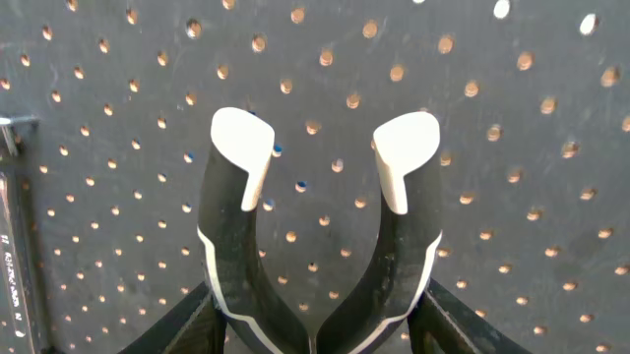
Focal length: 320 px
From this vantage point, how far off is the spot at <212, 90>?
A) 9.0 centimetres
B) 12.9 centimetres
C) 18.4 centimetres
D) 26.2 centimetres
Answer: B
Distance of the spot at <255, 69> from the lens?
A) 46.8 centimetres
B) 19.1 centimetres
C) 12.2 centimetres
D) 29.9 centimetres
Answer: C
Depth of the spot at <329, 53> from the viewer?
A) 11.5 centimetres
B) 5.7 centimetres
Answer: A
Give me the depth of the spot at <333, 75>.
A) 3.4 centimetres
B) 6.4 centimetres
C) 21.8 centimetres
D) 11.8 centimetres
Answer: D
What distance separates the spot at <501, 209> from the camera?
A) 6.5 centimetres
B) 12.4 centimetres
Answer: B
